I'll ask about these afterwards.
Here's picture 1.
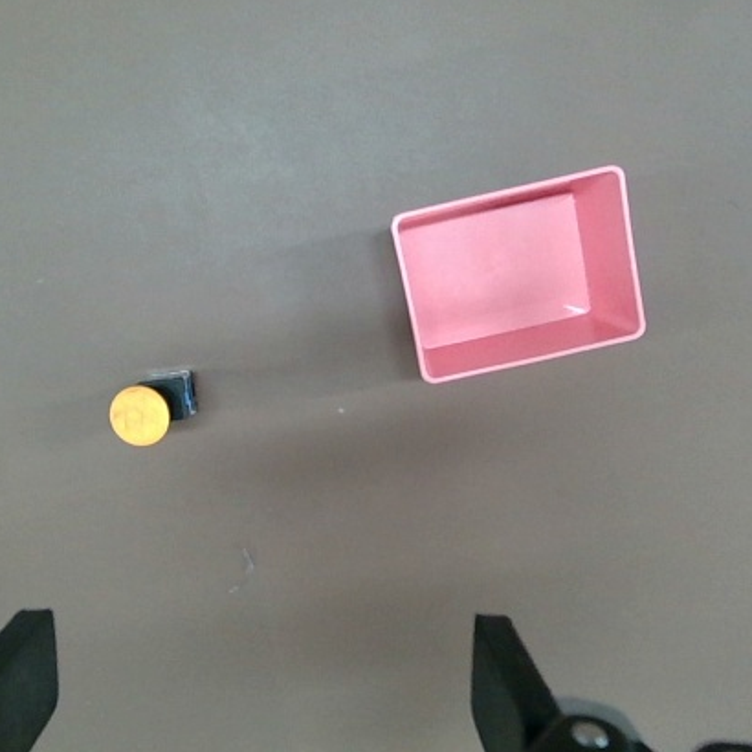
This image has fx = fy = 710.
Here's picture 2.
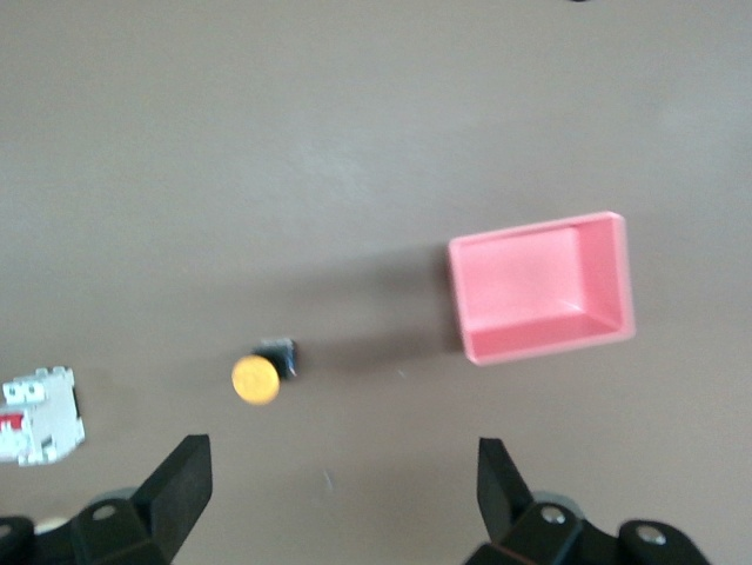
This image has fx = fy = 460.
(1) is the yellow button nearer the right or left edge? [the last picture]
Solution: Left.
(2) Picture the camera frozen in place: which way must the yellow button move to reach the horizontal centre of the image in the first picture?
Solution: Right.
